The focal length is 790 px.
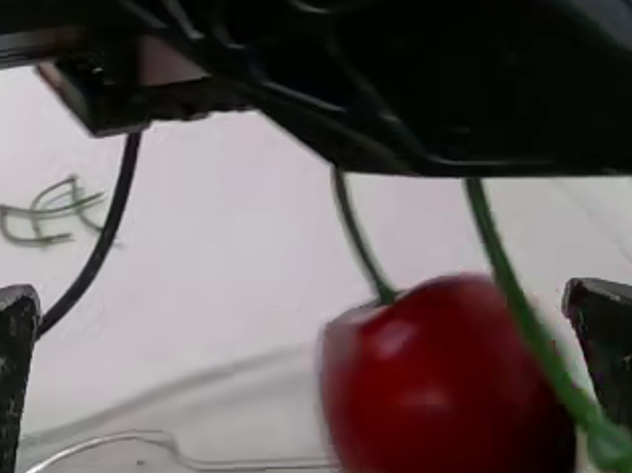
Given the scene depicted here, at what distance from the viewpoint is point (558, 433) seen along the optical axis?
0.245ft

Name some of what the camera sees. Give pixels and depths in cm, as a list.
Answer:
- cherry [443, 407]: 7.4 cm

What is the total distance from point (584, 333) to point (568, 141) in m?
0.051

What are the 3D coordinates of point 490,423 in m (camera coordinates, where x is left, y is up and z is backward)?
(-0.016, -0.017, -0.073)

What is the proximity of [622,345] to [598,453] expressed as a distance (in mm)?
25

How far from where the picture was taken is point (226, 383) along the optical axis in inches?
11.91

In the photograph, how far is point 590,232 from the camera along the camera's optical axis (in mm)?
365

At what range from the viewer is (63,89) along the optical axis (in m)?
0.111

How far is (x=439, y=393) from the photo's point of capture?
0.075 meters

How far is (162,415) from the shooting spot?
11.47 inches

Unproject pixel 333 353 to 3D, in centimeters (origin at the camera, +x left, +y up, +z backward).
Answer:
(-0.2, -1.3, -8.5)

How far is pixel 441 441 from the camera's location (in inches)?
2.93

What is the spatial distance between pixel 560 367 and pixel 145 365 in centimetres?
25.1

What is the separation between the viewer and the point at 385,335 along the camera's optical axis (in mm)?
79

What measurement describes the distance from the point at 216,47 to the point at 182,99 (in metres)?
0.038
